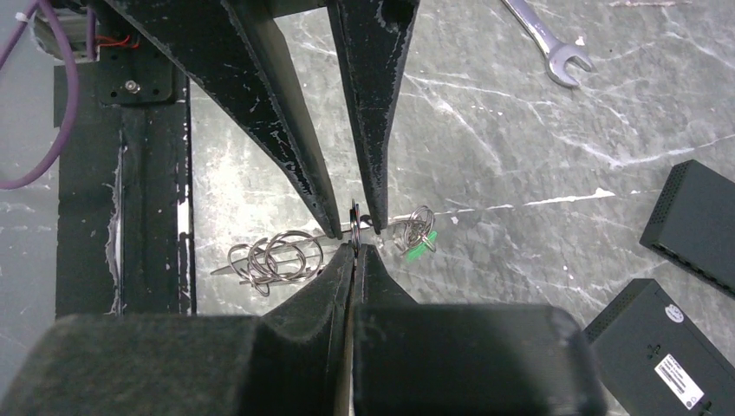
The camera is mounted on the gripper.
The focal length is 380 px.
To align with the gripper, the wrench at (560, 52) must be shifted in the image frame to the left.
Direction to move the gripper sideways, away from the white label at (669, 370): left.
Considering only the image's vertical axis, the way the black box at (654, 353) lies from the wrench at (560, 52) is down.
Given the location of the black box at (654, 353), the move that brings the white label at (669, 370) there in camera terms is 0.012 metres to the left, 0.015 metres up and 0.002 metres forward.
